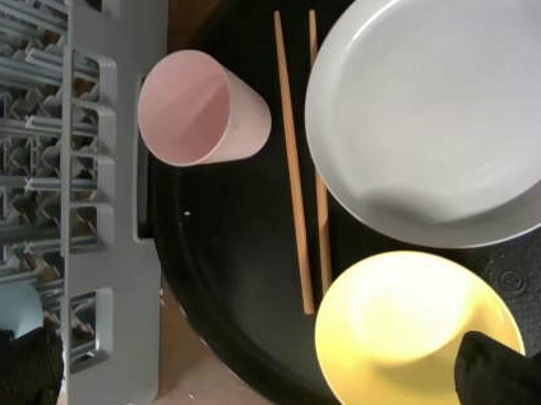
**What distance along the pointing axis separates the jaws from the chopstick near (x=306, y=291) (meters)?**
0.194 m

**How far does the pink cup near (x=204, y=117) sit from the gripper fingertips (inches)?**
9.0 in

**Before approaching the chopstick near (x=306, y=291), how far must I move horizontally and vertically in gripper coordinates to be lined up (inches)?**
Right: 1.5 in; down: 5.0 in

